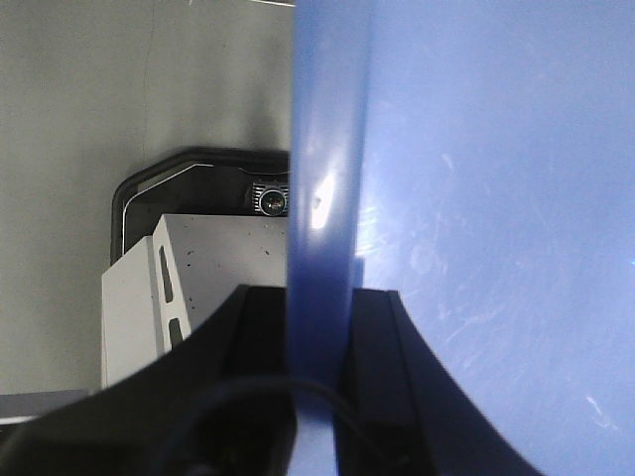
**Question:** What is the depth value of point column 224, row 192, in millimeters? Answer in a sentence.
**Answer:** The range from the camera to point column 224, row 192 is 883 millimeters.

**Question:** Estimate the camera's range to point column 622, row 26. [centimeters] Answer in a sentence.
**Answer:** The distance from the camera to point column 622, row 26 is 17.7 centimeters.

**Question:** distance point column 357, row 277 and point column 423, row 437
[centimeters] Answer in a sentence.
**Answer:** The segment joining point column 357, row 277 and point column 423, row 437 has a length of 12.0 centimeters.

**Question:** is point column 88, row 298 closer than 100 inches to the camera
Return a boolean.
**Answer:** true

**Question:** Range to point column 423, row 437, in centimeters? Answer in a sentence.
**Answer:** Looking through the camera, point column 423, row 437 is about 6.7 centimeters away.

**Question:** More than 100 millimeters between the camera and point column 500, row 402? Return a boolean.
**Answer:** true

